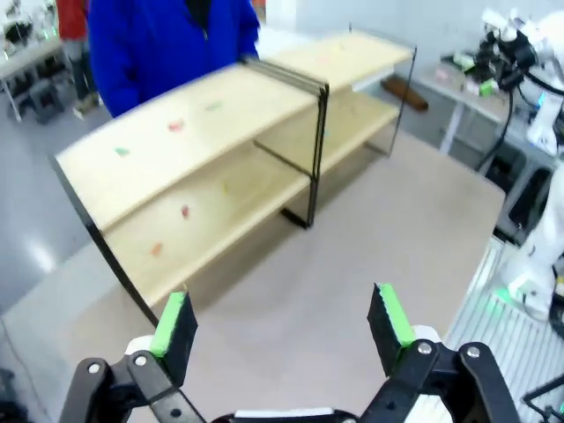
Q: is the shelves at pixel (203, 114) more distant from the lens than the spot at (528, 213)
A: No.
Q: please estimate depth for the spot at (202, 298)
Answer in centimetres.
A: The depth is 63.6 cm.
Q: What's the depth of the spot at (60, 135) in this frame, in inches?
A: Maybe 97.6 in.
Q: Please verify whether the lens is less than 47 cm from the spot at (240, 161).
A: No.
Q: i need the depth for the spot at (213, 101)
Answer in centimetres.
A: Roughly 49.3 cm.
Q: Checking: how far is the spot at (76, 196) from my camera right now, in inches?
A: I'd estimate 14.2 in.
